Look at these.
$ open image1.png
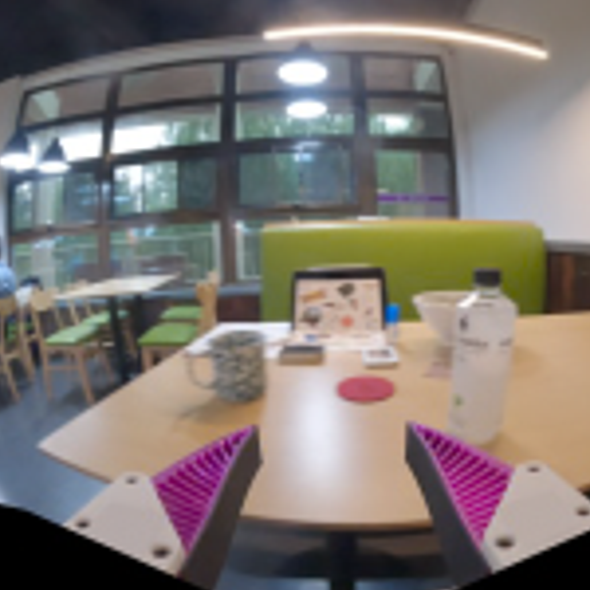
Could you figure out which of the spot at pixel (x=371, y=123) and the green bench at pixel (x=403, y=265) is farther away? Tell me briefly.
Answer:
I'd go with the spot at pixel (x=371, y=123).
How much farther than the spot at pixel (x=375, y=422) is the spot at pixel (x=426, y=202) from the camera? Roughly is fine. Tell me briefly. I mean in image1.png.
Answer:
The spot at pixel (x=426, y=202) is 2.5 metres farther back.
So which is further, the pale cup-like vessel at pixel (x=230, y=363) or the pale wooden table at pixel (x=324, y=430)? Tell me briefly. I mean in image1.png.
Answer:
I think the pale cup-like vessel.
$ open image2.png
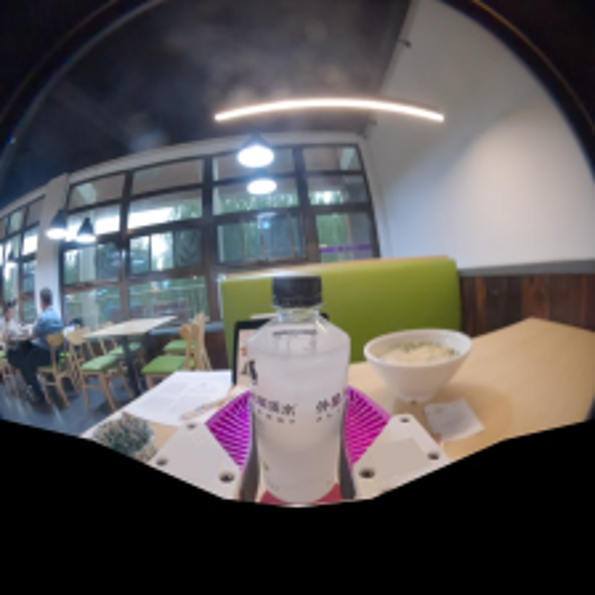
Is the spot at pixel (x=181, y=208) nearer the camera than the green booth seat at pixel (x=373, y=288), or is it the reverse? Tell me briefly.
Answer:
Going with the green booth seat at pixel (x=373, y=288).
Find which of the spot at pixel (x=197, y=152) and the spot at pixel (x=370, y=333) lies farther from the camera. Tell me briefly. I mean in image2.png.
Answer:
The spot at pixel (x=197, y=152).
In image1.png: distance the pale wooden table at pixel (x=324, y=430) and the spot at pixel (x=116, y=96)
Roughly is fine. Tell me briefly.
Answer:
Around 3.9 metres.
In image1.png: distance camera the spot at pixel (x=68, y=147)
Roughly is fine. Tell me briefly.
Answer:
I'd say 2.9 metres.
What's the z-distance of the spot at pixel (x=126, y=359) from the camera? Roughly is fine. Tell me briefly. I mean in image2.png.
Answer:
Depth: 1.6 metres.
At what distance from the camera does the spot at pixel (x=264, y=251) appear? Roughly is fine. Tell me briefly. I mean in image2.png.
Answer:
2.8 metres or so.
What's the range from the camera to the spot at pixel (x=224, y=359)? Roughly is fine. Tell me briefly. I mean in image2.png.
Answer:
Estimated at 2.7 metres.
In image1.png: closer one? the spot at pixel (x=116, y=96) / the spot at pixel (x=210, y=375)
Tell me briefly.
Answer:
Should be the spot at pixel (x=210, y=375).
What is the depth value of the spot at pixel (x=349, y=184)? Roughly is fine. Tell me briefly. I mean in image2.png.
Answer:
Estimated at 2.8 metres.
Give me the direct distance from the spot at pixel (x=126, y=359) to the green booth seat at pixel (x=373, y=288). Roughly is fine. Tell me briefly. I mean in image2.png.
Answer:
About 2.1 metres, straight-line.
